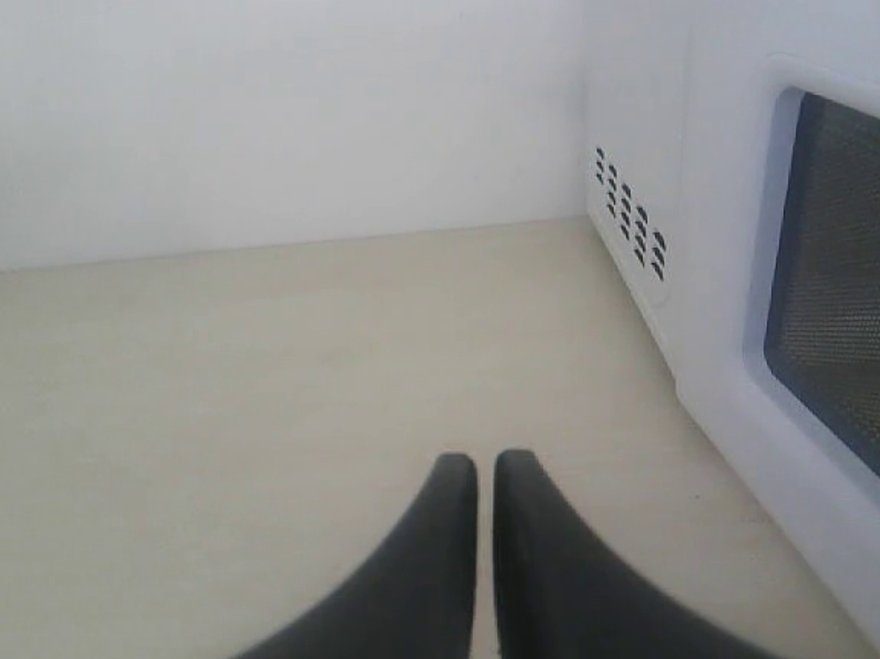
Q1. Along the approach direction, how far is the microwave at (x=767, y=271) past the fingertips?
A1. 211 mm in the pointing direction.

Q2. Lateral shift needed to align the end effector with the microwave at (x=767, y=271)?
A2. Roughly 118 mm right for the microwave at (x=767, y=271).

